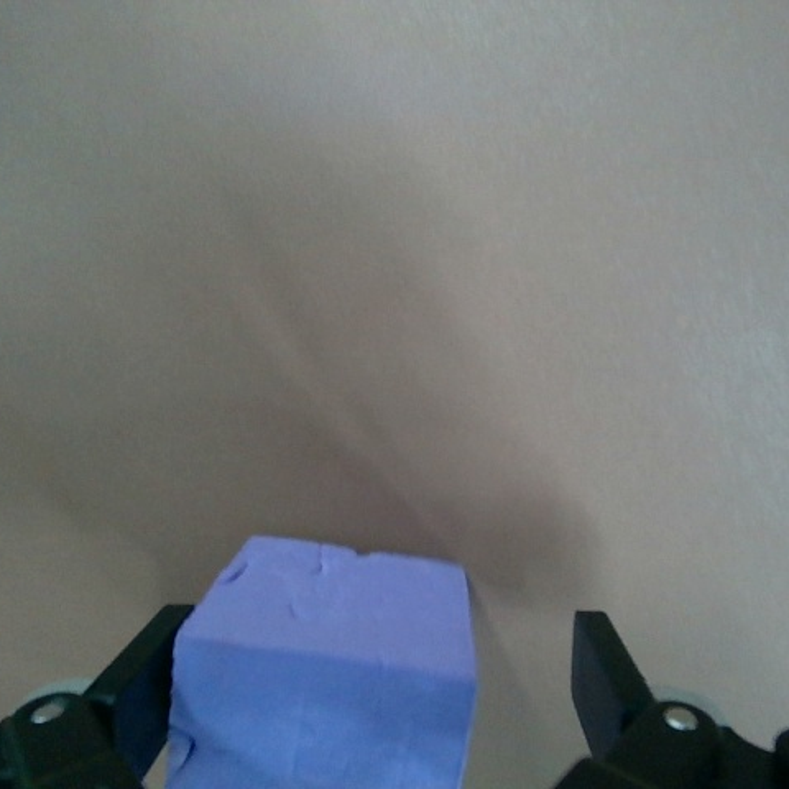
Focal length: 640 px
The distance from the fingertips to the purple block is 4 centimeters.
